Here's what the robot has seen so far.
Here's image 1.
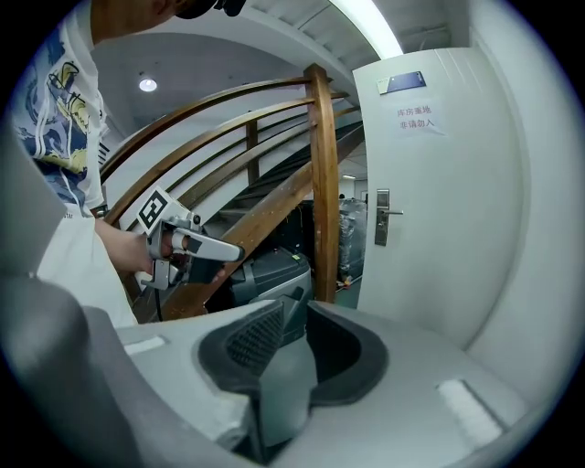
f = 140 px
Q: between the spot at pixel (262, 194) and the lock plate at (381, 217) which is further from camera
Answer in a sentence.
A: In terms of distance to the camera, between the spot at pixel (262, 194) and the lock plate at (381, 217) the larger belongs to the spot at pixel (262, 194).
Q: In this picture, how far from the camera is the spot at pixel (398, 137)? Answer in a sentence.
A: The distance between the lens and the spot at pixel (398, 137) is 539 mm.
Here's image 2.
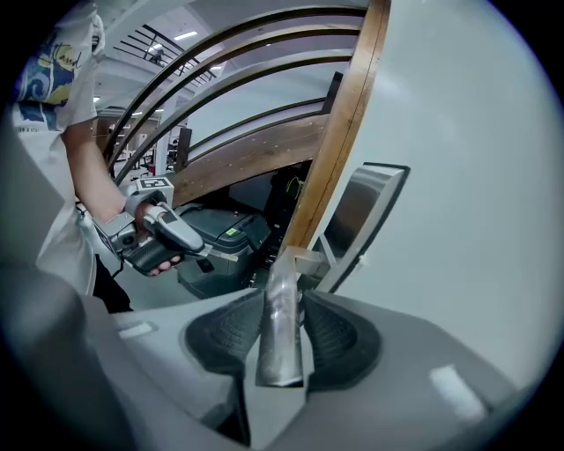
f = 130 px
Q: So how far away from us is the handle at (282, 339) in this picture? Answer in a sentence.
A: Looking through the camera, the handle at (282, 339) is about 78 mm away.
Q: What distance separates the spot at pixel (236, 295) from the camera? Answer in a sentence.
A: Along the camera's viewing axis, the spot at pixel (236, 295) is 87 mm out.
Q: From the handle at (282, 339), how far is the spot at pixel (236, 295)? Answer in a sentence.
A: The distance from the handle at (282, 339) to the spot at pixel (236, 295) is 46 mm.
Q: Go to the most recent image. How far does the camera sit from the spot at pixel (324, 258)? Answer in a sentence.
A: The camera sees the spot at pixel (324, 258) at a depth of 140 mm.
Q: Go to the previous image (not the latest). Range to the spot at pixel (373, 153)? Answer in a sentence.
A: From the lens, the spot at pixel (373, 153) is about 669 mm away.
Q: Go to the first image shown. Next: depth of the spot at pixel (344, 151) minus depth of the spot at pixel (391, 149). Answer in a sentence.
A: The distance from the camera to the spot at pixel (344, 151) exceeds that to the spot at pixel (391, 149) by 709 mm.
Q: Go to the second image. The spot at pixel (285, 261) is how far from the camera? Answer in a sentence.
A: Measured from the camera, the spot at pixel (285, 261) is 127 mm away.
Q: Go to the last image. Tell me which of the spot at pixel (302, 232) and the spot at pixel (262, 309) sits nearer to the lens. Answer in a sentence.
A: Checking the spot at pixel (302, 232) against the spot at pixel (262, 309), the one with less depth is the spot at pixel (262, 309).
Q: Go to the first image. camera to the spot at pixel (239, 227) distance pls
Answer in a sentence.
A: The spot at pixel (239, 227) appears at a camera distance of 761 mm.
